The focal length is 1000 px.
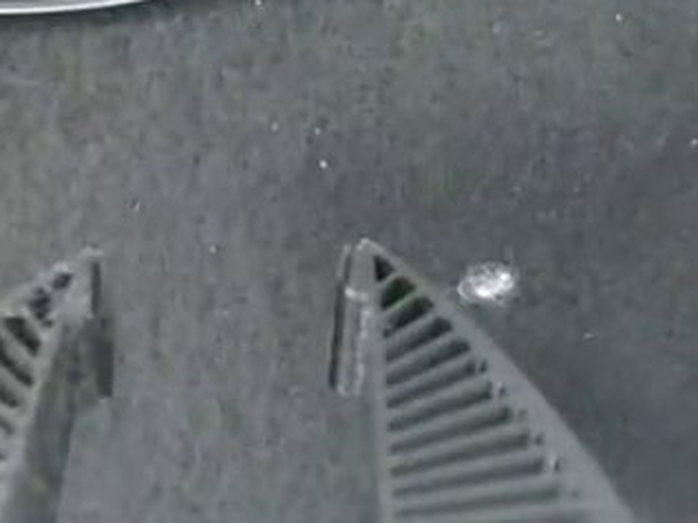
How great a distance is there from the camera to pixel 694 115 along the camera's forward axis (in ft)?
0.536

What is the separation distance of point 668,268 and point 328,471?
0.060 metres

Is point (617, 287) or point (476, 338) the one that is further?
point (617, 287)

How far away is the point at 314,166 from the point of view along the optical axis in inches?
6.46

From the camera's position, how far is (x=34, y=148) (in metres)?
0.165

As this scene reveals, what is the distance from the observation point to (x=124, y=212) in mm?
164

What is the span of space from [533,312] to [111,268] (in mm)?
67

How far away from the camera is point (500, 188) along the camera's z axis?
0.163 metres

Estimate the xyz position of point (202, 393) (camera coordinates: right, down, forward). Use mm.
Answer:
(-23, 21, 162)

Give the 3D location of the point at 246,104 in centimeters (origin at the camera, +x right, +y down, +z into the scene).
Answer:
(-1.7, -2.6, 16.5)

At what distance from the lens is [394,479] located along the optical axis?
0.321 ft

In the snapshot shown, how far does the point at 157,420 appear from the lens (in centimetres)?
16.2

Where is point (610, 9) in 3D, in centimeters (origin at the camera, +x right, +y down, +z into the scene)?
(4.1, -4.0, 16.4)

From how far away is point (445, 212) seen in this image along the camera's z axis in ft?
0.536

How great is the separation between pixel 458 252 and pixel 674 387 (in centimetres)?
3.6

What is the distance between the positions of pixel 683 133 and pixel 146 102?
0.085 metres

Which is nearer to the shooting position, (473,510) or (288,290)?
(473,510)

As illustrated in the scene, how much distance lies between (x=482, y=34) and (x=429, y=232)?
33 millimetres

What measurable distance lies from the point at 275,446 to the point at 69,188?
0.177ft

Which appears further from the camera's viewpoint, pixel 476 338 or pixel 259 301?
pixel 259 301

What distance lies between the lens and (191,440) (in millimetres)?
162
